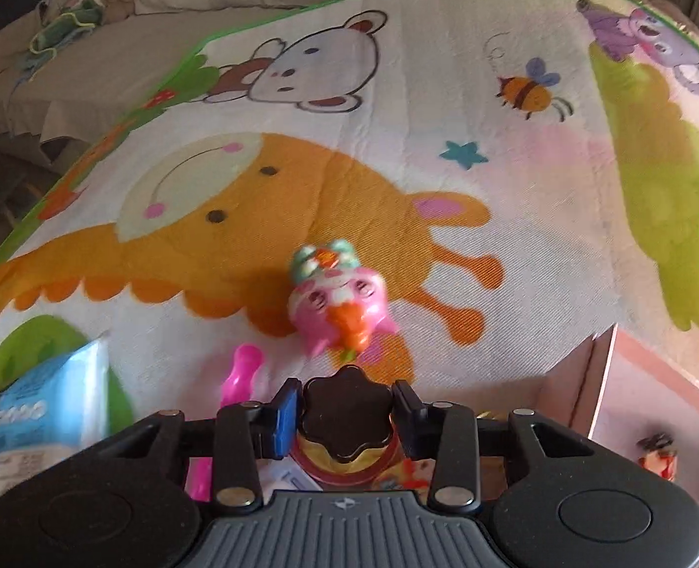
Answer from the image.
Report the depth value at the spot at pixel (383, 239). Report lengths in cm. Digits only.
24.5
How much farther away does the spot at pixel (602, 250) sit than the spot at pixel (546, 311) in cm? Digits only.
3.5
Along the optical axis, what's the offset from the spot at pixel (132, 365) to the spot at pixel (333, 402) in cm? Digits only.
-6.0
